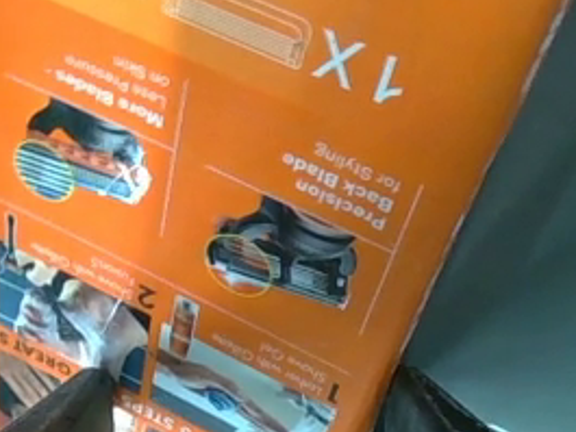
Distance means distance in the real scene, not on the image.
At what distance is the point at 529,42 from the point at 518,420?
80mm

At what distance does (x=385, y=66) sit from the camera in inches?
3.69

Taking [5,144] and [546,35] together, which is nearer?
[546,35]

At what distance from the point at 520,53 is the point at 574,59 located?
2.4 cm

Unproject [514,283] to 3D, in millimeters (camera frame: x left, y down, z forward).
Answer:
(-35, 10, 131)

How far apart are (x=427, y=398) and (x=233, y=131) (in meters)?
0.05

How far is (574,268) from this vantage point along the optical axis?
0.12m

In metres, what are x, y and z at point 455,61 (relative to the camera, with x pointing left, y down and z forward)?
(-0.018, -0.016, 0.091)

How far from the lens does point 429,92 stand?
0.09 metres

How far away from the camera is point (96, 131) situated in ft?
0.37

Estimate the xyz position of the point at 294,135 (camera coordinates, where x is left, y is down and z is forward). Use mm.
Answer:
(-1, -9, 103)

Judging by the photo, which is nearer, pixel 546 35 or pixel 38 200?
pixel 546 35

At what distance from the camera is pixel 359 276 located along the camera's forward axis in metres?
0.11

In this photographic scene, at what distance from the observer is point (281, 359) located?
0.12 m

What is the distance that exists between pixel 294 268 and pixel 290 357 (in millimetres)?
16

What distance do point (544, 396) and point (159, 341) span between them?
64 millimetres

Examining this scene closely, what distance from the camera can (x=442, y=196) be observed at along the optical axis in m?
0.10

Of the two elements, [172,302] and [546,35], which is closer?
[546,35]

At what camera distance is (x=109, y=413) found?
139 millimetres

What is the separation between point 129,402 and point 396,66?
79 mm

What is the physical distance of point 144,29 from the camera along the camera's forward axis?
0.10 meters
